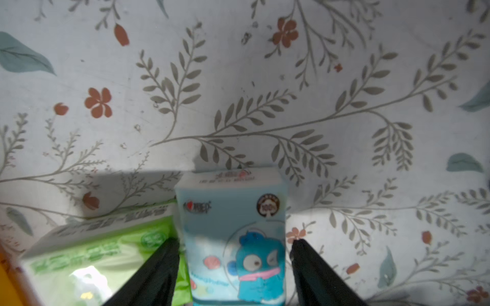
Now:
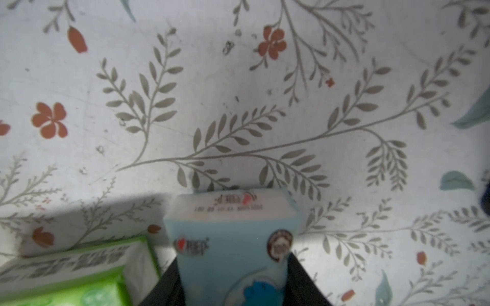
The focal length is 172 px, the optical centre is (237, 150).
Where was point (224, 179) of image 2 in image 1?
[240, 155]
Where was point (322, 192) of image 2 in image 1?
[329, 170]
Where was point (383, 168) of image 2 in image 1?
[389, 149]
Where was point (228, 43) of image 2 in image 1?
[246, 34]
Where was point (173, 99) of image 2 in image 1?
[198, 84]
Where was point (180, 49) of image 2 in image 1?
[205, 40]
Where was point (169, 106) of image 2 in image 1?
[194, 90]
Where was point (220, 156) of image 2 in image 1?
[237, 134]
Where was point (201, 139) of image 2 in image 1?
[221, 119]
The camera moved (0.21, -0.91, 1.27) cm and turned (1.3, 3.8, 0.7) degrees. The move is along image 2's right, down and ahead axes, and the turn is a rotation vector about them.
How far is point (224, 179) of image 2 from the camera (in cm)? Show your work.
Match in image 1: (240, 155)
Lens distortion: small
Without the rotation = (240, 155) rotated by (-1.3, -3.8, -0.7) degrees = (229, 159)
Disparity in y = 159 − 179 = -20 px
Pixels from centre = 159 − 150 = 9 px
Depth = (focal length × move down − pixels from centre × move ahead) / disparity = (172 × (-0.91) − 9 × 1.27) / (-20) = (-156.52 − 11.43) / (-20) = -167.95 / (-20) = 8.4 cm
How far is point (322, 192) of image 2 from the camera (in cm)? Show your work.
Match in image 1: (329, 170)
Lens distortion: small
Without the rotation = (329, 170) rotated by (-1.3, -3.8, -0.7) degrees = (315, 172)
Disparity in y = 172 − 192 = -20 px
Pixels from centre = 172 − 150 = 22 px
Depth = (focal length × move down − pixels from centre × move ahead) / disparity = (172 × (-0.91) − 22 × 1.27) / (-20) = (-156.52 − 27.94) / (-20) = -184.46 / (-20) = 9.2 cm
